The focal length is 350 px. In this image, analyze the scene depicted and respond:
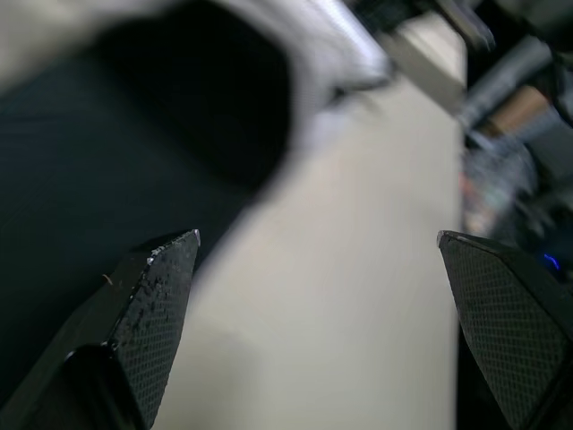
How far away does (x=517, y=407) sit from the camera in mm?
66

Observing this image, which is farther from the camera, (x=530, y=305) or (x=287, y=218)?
(x=287, y=218)

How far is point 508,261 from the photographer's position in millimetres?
74

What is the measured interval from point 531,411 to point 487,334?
1.7 cm

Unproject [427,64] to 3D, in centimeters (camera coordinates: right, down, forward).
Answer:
(13.8, -14.9, 34.2)

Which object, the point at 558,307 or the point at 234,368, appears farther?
the point at 234,368

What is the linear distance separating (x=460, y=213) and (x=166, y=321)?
232mm

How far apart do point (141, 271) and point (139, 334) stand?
11mm

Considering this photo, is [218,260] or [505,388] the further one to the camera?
[218,260]

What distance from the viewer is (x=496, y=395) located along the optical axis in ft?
0.24

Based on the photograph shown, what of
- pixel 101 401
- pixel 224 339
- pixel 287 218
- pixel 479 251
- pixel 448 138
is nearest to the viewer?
pixel 101 401

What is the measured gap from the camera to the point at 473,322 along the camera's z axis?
83mm

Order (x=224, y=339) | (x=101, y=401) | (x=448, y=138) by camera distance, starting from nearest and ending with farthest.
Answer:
(x=101, y=401) < (x=224, y=339) < (x=448, y=138)

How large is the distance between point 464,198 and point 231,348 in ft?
0.74

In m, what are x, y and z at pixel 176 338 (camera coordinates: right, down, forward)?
(-0.026, 0.029, 0.084)

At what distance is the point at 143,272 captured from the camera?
6.7cm

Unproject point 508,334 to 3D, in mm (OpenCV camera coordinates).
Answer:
(45, 24, 70)

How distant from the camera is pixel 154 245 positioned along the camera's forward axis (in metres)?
0.08

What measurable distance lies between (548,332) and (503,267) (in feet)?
0.05

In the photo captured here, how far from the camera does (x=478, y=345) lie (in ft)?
0.26

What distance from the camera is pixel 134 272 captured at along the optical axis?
0.07m

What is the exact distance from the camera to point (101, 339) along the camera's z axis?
0.180 ft

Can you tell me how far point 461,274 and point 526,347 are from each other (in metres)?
0.03
